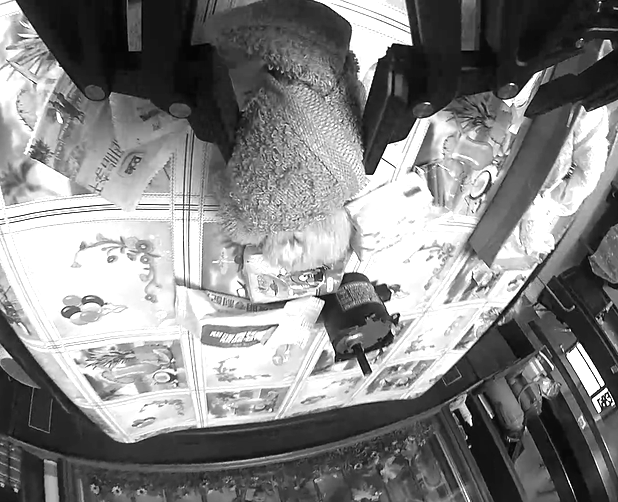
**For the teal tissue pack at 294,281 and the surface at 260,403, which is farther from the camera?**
surface at 260,403

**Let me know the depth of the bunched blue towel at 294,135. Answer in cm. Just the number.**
9.2

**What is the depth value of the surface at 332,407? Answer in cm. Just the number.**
54.7

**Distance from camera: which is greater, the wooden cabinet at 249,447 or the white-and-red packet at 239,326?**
wooden cabinet

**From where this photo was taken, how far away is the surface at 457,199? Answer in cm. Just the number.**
25.1

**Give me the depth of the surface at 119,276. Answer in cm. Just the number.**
19.7

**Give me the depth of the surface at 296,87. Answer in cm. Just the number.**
8.4

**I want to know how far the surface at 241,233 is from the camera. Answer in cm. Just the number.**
12.3

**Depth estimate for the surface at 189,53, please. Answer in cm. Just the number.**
6.0

